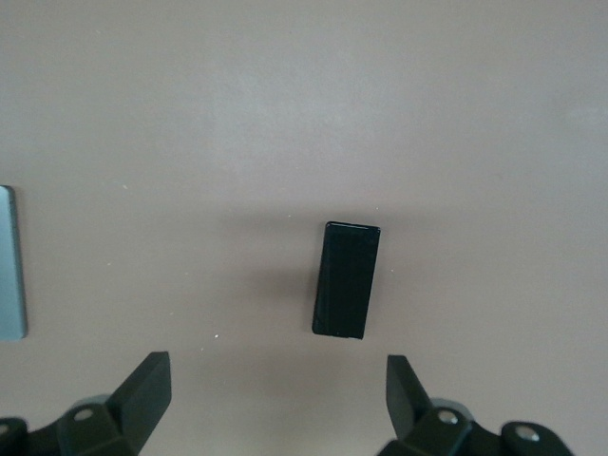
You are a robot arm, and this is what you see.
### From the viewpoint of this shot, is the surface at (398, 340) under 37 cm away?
nope

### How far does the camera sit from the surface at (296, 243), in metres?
0.49 m

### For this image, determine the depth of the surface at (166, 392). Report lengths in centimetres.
15 cm

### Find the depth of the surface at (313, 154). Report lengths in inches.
18 in

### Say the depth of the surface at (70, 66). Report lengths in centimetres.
44 cm

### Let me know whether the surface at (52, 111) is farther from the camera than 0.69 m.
nope

